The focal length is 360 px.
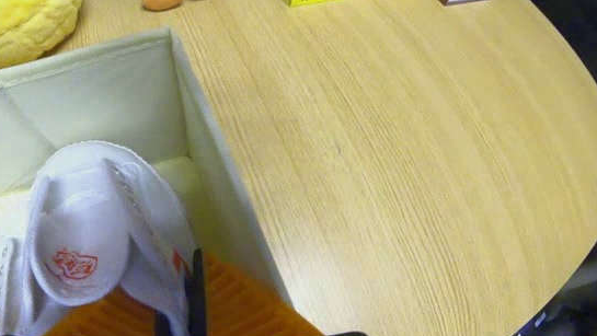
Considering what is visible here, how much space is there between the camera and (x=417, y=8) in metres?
0.466

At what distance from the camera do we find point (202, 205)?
278 mm

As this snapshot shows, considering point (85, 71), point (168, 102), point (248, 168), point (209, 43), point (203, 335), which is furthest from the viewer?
point (209, 43)

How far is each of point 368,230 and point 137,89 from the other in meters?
0.240

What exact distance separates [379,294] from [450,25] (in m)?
0.421

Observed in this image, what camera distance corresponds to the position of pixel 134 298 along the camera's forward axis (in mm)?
105

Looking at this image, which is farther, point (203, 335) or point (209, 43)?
point (209, 43)

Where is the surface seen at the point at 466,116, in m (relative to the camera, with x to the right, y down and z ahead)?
(0.208, -0.058, 0.401)

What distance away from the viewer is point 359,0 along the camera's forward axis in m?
0.442

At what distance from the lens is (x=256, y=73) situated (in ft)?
1.172

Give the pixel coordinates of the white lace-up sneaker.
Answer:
(80, 238)

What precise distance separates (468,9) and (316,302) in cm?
53.6

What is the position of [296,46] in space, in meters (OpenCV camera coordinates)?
(0.003, -0.153, 0.383)

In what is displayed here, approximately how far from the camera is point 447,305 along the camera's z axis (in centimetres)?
31.4

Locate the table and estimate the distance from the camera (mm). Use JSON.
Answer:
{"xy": [410, 160], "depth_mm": 360}

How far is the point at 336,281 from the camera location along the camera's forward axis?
30.0 centimetres

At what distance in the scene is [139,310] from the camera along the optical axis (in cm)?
10.1

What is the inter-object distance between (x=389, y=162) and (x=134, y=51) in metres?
0.271

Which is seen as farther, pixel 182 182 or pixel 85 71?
pixel 182 182
